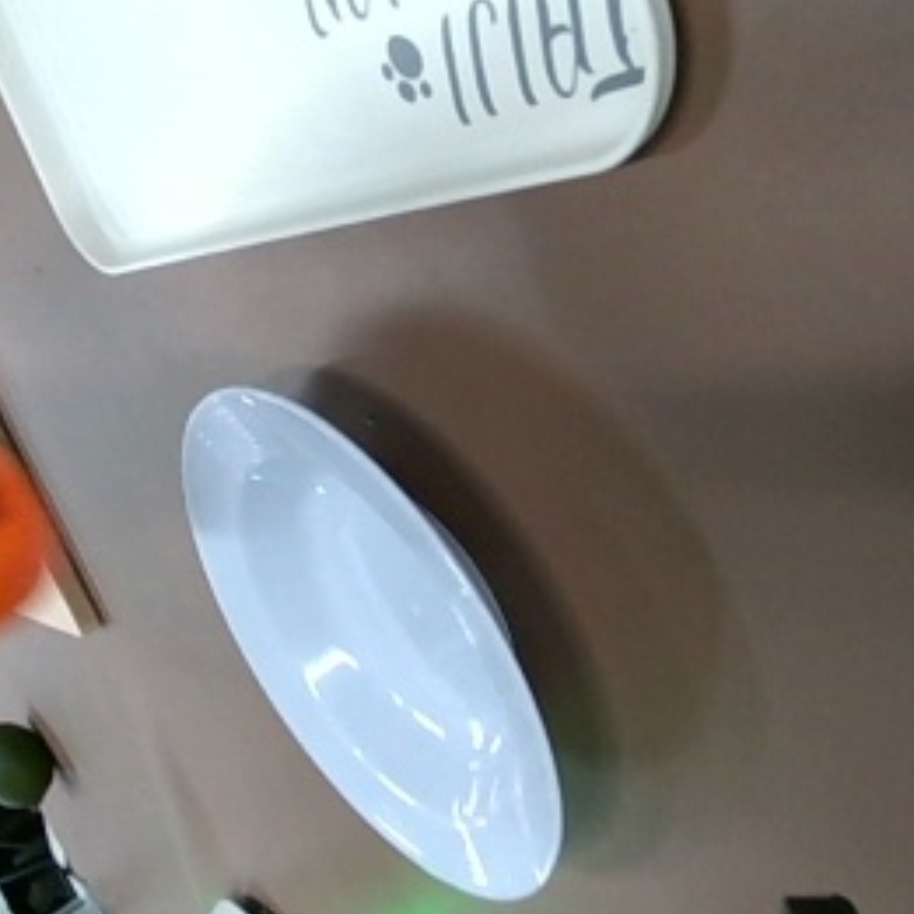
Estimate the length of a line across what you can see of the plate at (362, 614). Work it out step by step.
True size ≈ 21.5 cm
Edge pixels: (207, 401), (543, 880)
Size in pixels = √((543 − 207)² + (880 − 401)²) = 585 px
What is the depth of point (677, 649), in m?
0.411
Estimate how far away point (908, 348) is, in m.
0.293
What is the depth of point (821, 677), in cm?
36.5
